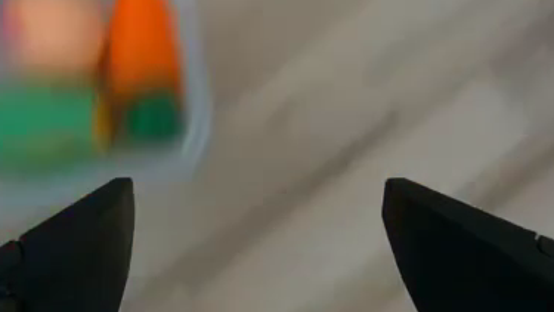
(1) A tray lid slides in from the camera's right side. Which is hidden first: the orange carrot near (142, 51) or the pale ball near (50, 19)?
Solution: the orange carrot
(2) After turning this image 90 degrees to the right, is the pale ball near (50, 19) in the top or bottom half?
Solution: top
(3) Does the orange carrot near (142, 51) appear somewhere other than right of the photo's centre?
Solution: yes
